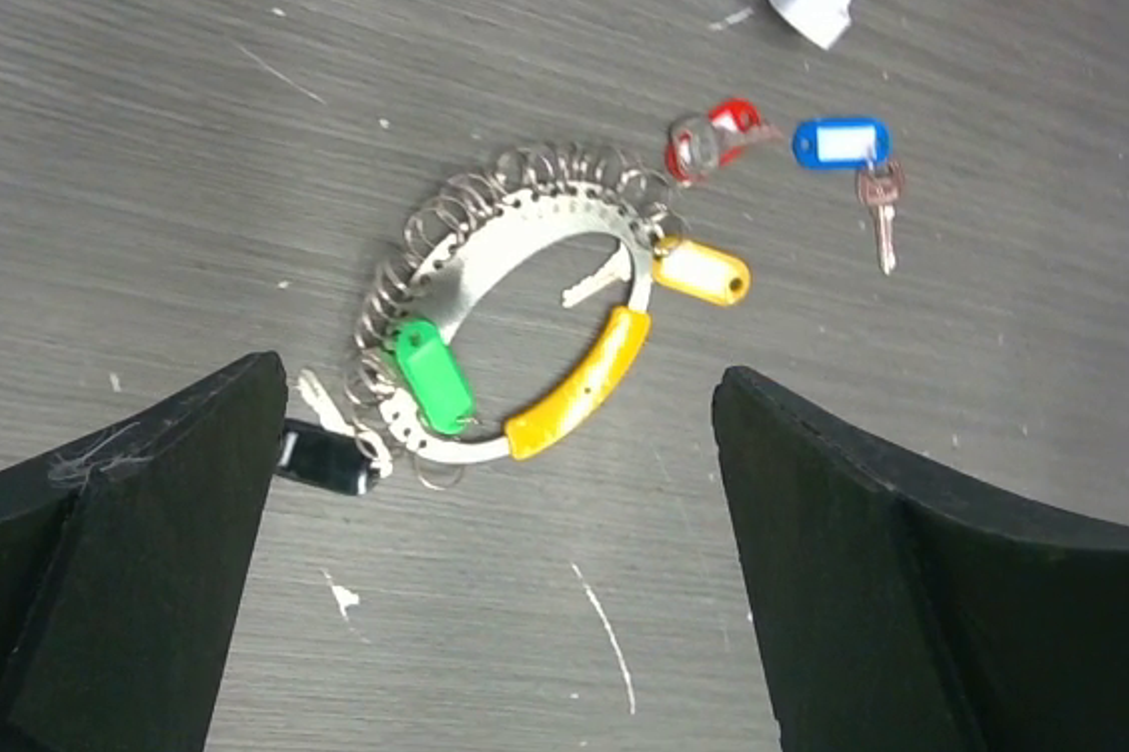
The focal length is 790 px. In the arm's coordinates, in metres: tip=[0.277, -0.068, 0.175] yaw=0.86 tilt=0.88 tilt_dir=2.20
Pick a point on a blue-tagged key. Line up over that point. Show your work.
Blue-tagged key: pixel (825, 143)
Going straight down, the gripper lands at: (389, 315)
Offset right in the image ≈ 0.194 m
Offset up in the image ≈ 0.076 m
Image right, in the arm's axes = (cos(yaw), sin(yaw)) = (cos(0.86), sin(0.86)) = (0.652, 0.758)
Image up, in the arm's axes = (-sin(yaw), cos(yaw)) = (-0.758, 0.652)
Move = offset right × image right + offset up × image up = 0.194 × (0.652, 0.758) + 0.076 × (-0.758, 0.652) = (0.069, 0.197) m
New position = tip + move = (0.277, -0.068) + (0.069, 0.197) = (0.346, 0.129) m
Length of the move = √(0.069² + 0.197²) = 0.209 m
Lined up already (within 0.02 m)? 0.209 ≥ 0.02, so no
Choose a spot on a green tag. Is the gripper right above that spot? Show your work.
Green tag: pixel (425, 361)
Going straight down, the gripper lands at: (389, 315)
Offset right in the image ≈ 0.012 m
Offset up in the image ≈ -0.017 m
Image right, in the arm's axes = (cos(yaw), sin(yaw)) = (cos(0.86), sin(0.86)) = (0.652, 0.758)
Image up, in the arm's axes = (-sin(yaw), cos(yaw)) = (-0.758, 0.652)
Move = offset right × image right + offset up × image up = 0.012 × (0.652, 0.758) + (-0.017) × (-0.758, 0.652) = (0.021, -0.002) m
New position = tip + move = (0.277, -0.068) + (0.021, -0.002) = (0.298, -0.070) m
Length of the move = √(0.021² + (-0.002)²) = 0.021 m
Lined up (within 0.02 m)? 0.021 ≥ 0.02, so no
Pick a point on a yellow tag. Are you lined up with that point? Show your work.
Yellow tag: pixel (697, 271)
Going straight down, the gripper lands at: (389, 315)
Offset right in the image ≈ 0.131 m
Offset up in the image ≈ 0.018 m
Image right, in the arm's axes = (cos(yaw), sin(yaw)) = (cos(0.86), sin(0.86)) = (0.652, 0.758)
Image up, in the arm's axes = (-sin(yaw), cos(yaw)) = (-0.758, 0.652)
Move = offset right × image right + offset up × image up = 0.131 × (0.652, 0.758) + 0.018 × (-0.758, 0.652) = (0.072, 0.111) m
New position = tip + move = (0.277, -0.068) + (0.072, 0.111) = (0.349, 0.043) m
Length of the move = √(0.072² + 0.111²) = 0.132 m
Lined up (within 0.02 m)? 0.132 ≥ 0.02, so no
